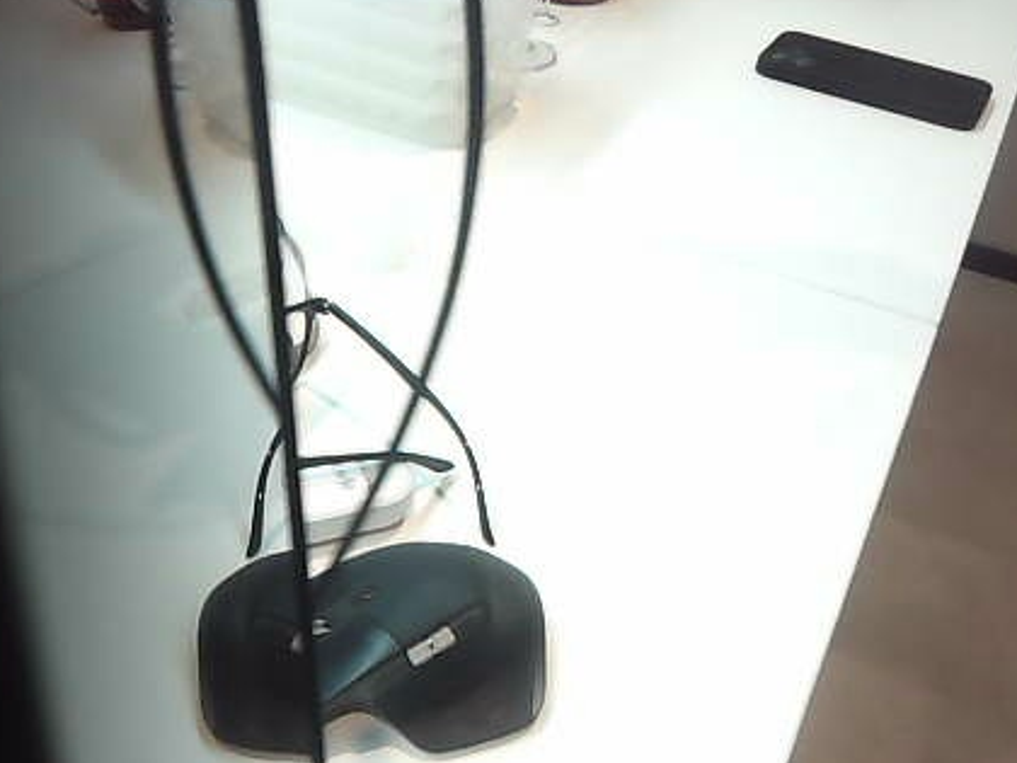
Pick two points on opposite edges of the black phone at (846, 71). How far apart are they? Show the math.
Real span ~ 16.7 cm
Edges: (765, 49), (985, 109)
Span in the image = sqrt((985 - 765)**2 + (109 - 49)**2) = 228 px
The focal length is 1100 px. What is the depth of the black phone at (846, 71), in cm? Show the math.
Distance = focal length * real span / span in the image = 1100 * 16.7 / 228 = 80.6 cm
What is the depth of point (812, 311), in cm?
61.4
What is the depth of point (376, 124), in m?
0.73
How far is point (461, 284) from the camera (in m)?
0.61
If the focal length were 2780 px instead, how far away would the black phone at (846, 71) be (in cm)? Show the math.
Distance = focal length * real span / span in the image = 2780 * 16.7 / 228 = 203.6 cm
